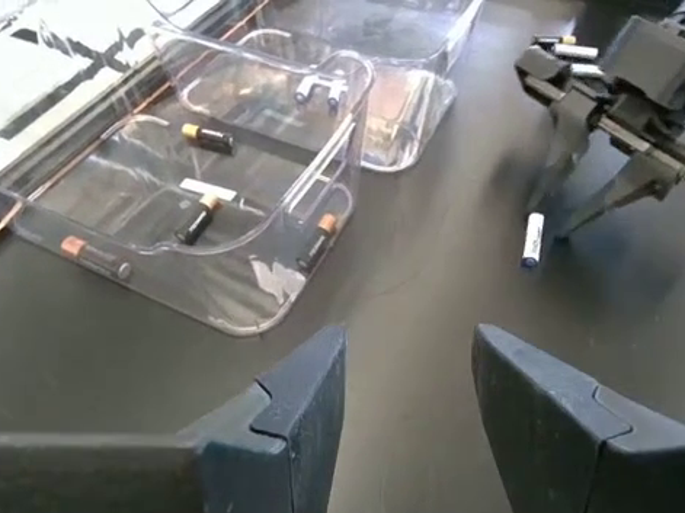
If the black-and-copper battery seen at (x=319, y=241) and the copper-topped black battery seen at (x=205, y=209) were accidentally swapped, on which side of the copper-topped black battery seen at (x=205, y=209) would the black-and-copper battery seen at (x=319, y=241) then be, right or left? Left
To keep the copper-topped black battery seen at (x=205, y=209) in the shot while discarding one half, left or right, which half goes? Right
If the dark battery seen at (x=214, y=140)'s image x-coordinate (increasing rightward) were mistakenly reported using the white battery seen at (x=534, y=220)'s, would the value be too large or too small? Too large
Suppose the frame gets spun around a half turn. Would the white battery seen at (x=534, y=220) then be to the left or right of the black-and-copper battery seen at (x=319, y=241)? Left
